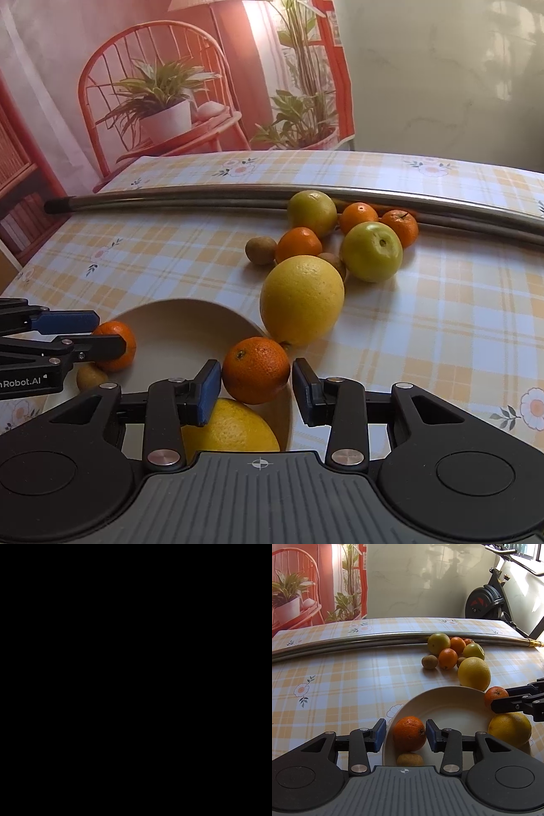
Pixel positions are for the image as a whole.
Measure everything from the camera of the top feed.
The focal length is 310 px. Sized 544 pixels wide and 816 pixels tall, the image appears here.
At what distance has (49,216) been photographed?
0.621 meters

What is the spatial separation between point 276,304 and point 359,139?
1319mm

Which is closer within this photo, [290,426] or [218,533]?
[218,533]

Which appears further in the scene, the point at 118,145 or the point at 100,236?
the point at 118,145

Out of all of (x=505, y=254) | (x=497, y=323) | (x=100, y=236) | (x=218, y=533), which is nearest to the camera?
(x=218, y=533)

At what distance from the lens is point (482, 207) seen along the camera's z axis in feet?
0.787

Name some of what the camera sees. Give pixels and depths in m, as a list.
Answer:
- mandarin (256, 370): 0.132 m

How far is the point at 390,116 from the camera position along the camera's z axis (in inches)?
45.72

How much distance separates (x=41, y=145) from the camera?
534 millimetres

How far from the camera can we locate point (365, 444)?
6.1cm

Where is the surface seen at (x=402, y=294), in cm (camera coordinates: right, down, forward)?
(10.2, 1.6, 23.1)

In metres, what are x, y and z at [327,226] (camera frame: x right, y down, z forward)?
(0.049, -0.041, 0.275)

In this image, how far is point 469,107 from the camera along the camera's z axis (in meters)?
0.978

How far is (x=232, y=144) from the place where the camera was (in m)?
0.871

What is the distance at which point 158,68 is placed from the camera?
628mm

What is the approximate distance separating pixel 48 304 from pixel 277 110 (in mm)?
865

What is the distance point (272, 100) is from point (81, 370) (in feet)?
3.044

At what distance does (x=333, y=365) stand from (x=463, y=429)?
14.6 cm
